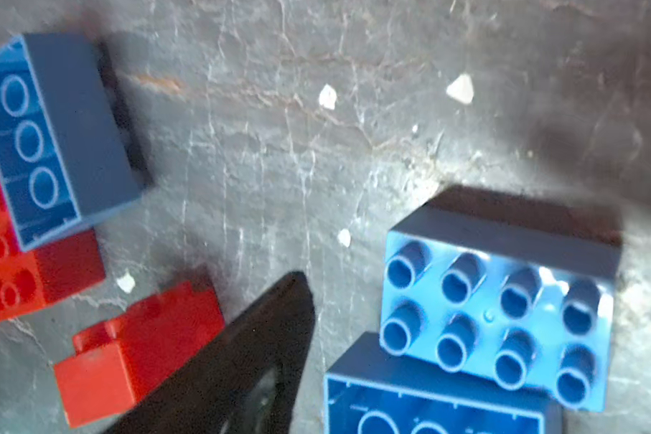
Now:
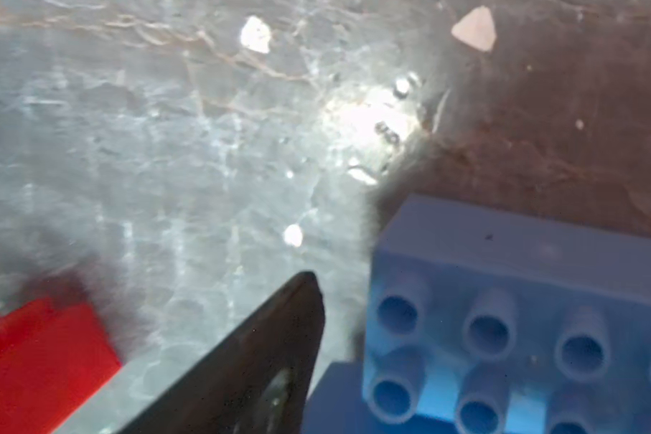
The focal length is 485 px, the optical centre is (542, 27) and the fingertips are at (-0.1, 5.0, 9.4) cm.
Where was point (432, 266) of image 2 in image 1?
[422, 242]
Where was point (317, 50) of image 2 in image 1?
[364, 106]
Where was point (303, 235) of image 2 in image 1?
[351, 238]
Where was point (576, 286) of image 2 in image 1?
[517, 260]
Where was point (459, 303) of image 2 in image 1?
[438, 268]
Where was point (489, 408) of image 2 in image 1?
[456, 344]
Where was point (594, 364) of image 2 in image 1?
[522, 313]
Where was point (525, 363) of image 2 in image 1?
[482, 316]
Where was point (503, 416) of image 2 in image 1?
[467, 354]
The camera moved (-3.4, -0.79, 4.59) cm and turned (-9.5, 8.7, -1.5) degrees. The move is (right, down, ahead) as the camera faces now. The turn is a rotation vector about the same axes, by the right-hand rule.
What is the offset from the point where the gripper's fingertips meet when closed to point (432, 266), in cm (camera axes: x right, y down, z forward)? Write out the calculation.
Match in image 1: (422, 242)
Lens distortion: small
With the camera's turn undone = (422, 242) rotated by (9.5, -8.7, 1.5) degrees = (345, 156)
Parallax in y = 156 − 266 = -110 px
Pixels from centre = 156 − 27 = 129 px
Depth = (focal length × move down − pixels from centre × move ahead) ÷ parallax = (485 × (-0.79) − 129 × 4.59) ÷ (-110) = (-383.15 − 592.11) ÷ (-110) = -975.26 ÷ (-110) = 8.9 cm
Right of the camera ≈ -2.0 cm
Down from the camera ≈ 4.1 cm
Offset = (right, down, depth) − fingertips = (-2.0, 4.1, 8.9) − (-0.1, 5.0, 9.4) = (-1.9, -0.9, -0.5) cm
Would the fingertips close on that exact spot? maybe
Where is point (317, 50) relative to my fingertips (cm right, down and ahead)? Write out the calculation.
Match in image 1: (364, 106)
Lens distortion: small
With the camera's turn undone = (364, 106) rotated by (9.5, -8.7, 1.5) degrees = (277, 22)
Parallax in x = 277 − 317 = -40 px
Pixels from centre = 277 − 542 = -265 px
Depth = (focal length × move right − pixels from centre × move ahead) ÷ parallax = (485 × (-3.4) − (-265) × 4.59) ÷ (-40) = (-1649 − (-1216.35)) ÷ (-40) = -432.65 ÷ (-40) = 10.8 cm
Right of the camera = (x − centre x) × depth ÷ focal length = (317 − 542) × 10.8 ÷ 485 = -5.0 cm
Down from the camera = (y − centre y) × depth ÷ focal length = (50 − 27) × 10.8 ÷ 485 = 0.5 cm
Offset = (right, down, depth) − fingertips = (-5.0, 0.5, 10.8) − (-0.1, 5.0, 9.4) = (-4.9, -4.5, 1.4) cm
Would the fingertips close on that exact spot? no
